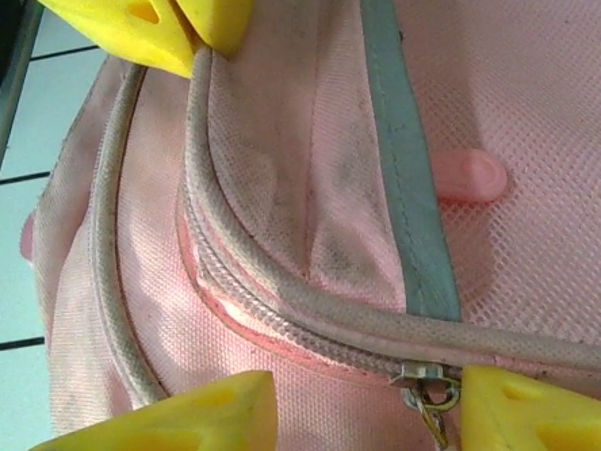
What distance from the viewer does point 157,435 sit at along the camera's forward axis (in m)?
0.075

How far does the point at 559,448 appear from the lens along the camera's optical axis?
2.74 inches

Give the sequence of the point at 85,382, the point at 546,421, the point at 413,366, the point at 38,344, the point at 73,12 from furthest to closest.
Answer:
the point at 38,344
the point at 85,382
the point at 73,12
the point at 413,366
the point at 546,421

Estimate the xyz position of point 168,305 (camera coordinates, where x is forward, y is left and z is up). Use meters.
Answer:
(0.125, 0.029, -0.018)

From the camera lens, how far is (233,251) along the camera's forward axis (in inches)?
3.92

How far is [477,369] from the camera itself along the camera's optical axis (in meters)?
0.085

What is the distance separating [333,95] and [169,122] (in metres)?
0.047

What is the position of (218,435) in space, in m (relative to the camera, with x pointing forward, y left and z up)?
(0.071, 0.010, -0.027)

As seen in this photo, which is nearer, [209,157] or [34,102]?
[209,157]

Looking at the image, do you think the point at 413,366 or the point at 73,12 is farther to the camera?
the point at 73,12

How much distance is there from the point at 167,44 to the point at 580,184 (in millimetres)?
100

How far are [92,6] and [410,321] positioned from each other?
0.309 ft

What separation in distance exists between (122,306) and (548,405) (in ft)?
0.314

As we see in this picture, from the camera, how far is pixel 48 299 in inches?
6.87

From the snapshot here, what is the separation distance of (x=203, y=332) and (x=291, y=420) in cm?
2.7

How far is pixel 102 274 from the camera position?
0.134 m

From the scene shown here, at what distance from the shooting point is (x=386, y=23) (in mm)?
142

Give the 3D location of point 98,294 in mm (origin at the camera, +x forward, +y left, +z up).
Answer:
(132, 47, -16)

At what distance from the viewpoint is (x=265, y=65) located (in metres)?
0.135

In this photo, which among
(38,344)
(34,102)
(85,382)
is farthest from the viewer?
(34,102)

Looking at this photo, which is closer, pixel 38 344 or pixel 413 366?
pixel 413 366

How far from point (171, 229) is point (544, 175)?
9.0cm

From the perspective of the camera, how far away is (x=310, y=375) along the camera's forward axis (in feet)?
0.365
